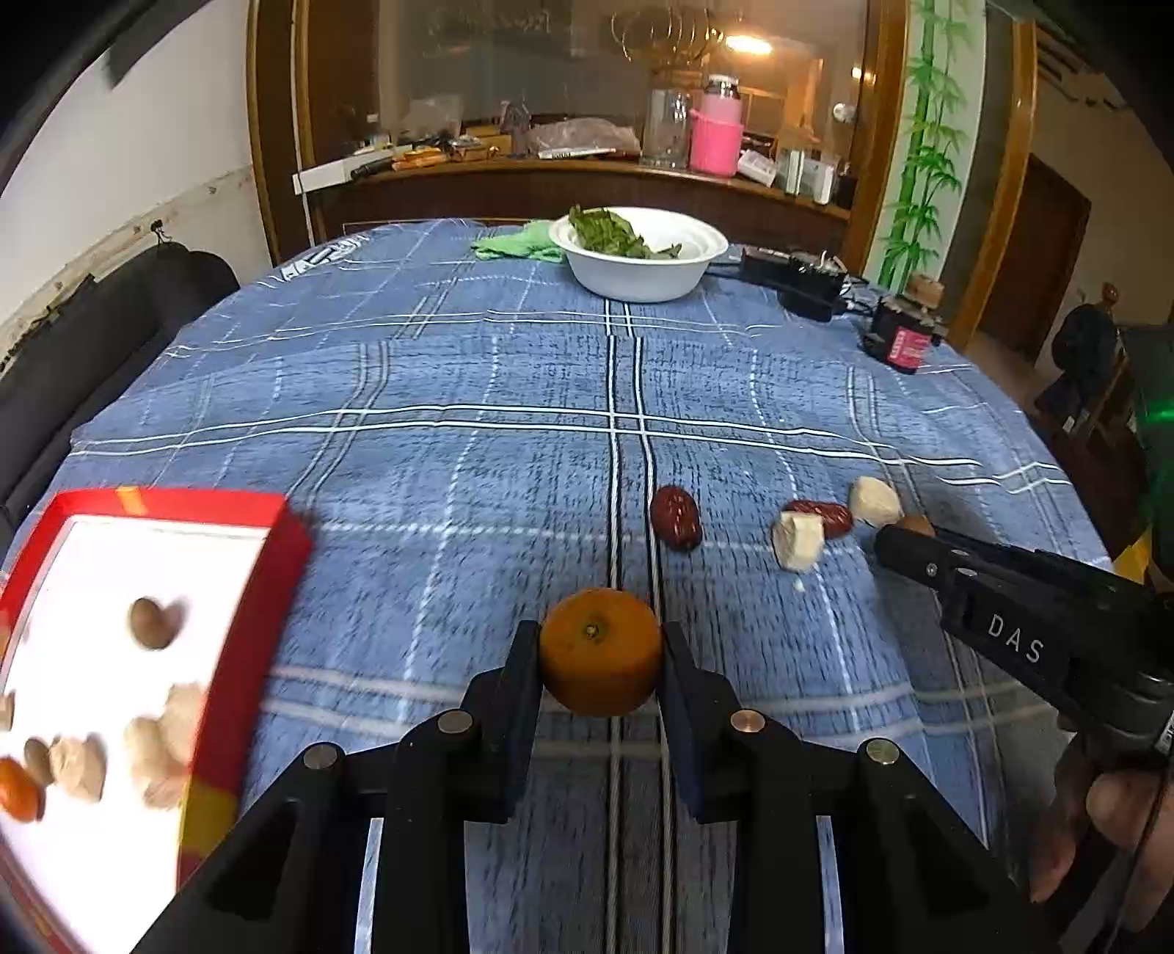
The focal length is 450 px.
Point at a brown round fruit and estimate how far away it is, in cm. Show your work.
Location: (674, 511)
Edge pixels: (668, 485), (682, 551)
Size in the image = √((682 - 668)² + (551 - 485)²) = 67 px
Real size ≈ 2.7 cm
Distance = focal length · real size / size in the image = 450 · 2.7 / 67 = 18.1 cm
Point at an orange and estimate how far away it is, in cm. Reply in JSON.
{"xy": [601, 637], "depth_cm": 10.0}
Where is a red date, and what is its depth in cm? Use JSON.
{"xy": [837, 518], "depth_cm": 17.3}
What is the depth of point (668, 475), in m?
0.20
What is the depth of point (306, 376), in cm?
24.1
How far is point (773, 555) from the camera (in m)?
0.17
